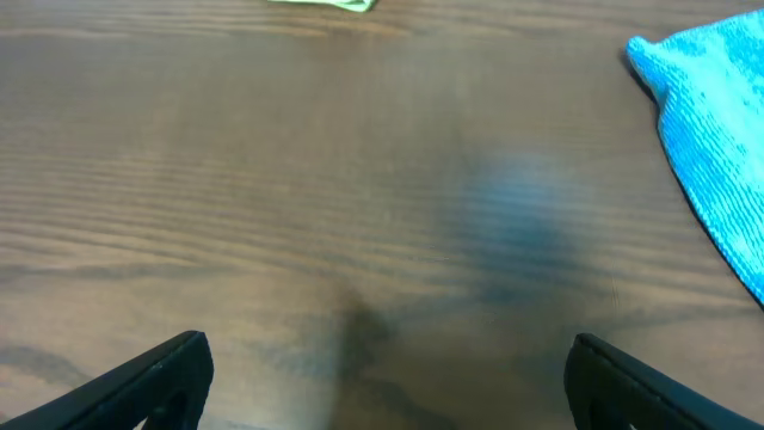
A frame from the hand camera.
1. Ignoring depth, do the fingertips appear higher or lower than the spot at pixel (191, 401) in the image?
higher
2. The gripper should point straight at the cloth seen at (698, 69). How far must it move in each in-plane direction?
right by 0.177 metres, up by 0.051 metres
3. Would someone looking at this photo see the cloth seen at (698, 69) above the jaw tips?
yes
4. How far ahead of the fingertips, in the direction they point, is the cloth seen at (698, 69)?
0.160 metres
